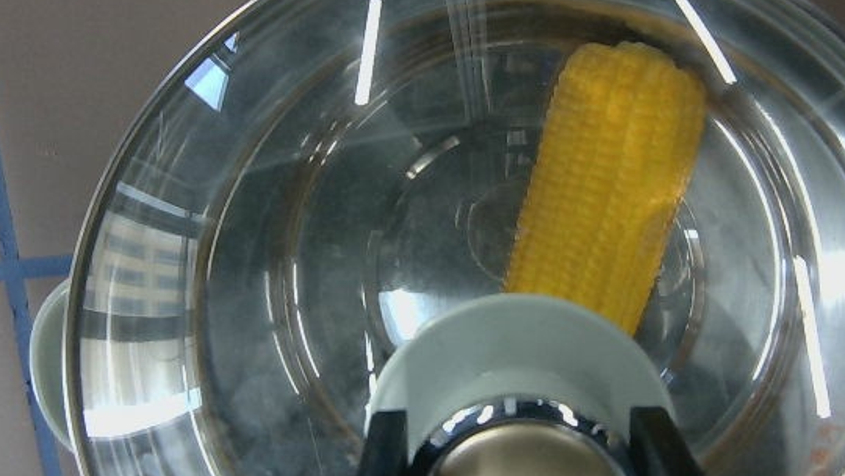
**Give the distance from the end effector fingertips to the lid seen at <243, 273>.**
About 11.9 cm

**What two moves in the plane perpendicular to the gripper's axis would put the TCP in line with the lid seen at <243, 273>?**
Left: 8.5 cm, up: 2.1 cm

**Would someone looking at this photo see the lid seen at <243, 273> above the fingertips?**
Yes

